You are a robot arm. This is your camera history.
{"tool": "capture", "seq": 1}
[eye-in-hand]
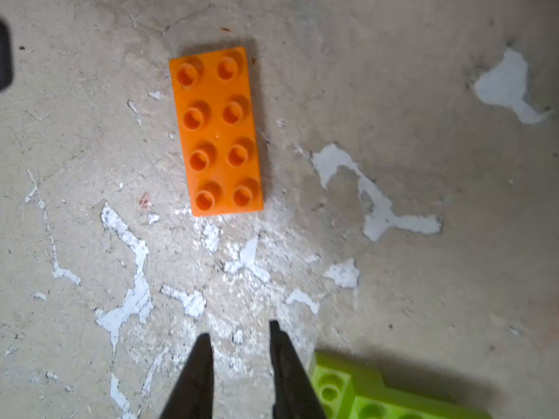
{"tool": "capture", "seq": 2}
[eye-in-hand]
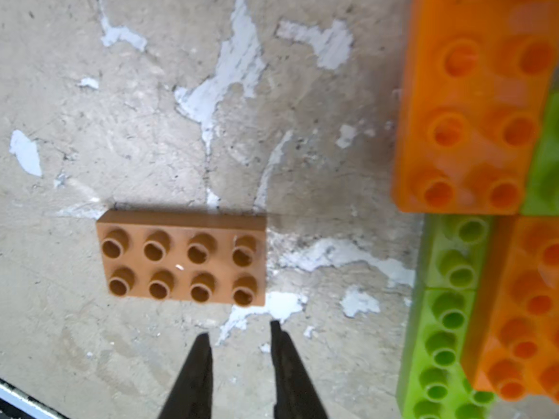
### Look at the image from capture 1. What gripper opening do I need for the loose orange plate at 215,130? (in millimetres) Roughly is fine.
about 32 mm

